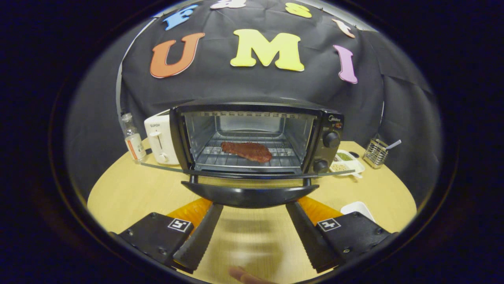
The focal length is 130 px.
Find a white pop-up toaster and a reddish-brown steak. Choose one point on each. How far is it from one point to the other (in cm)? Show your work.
White pop-up toaster: at (159, 140), depth: about 27.1 cm
Reddish-brown steak: at (247, 152), depth: about 29.7 cm
Offset across the image: about 24.6 cm
Depth offset = 29.7 - 27.1 = 2.6 cm
Straight-line distance = sqrt(offset across the image^2 + depth offset^2) = sqrt(24.6^2 + 2.6^2) = 24.7 cm
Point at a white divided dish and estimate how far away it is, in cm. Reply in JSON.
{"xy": [346, 163], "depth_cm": 34.4}
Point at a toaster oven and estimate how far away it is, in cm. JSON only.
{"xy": [256, 138], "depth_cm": 42.2}
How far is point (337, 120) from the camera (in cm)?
20.3
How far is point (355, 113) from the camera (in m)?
0.59
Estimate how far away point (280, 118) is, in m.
0.44
